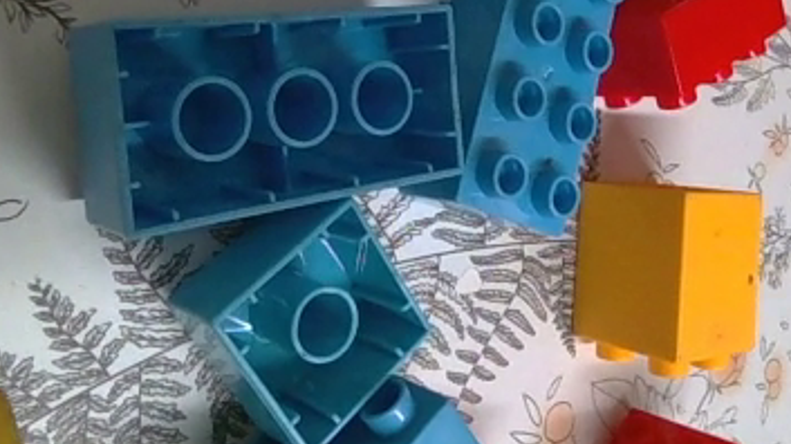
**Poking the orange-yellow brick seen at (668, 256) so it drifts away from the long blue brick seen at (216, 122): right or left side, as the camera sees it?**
Left.

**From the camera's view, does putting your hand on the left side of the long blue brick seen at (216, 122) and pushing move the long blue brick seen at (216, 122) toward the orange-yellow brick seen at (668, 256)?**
Yes.

